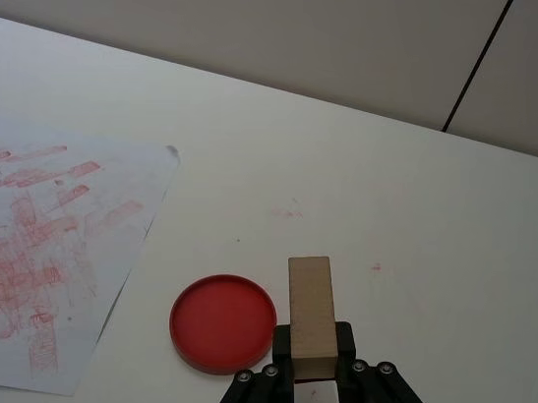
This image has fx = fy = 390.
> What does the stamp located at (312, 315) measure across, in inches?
around 0.7 in
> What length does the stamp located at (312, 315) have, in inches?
around 2.1 in
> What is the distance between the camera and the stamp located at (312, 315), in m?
around 0.163 m
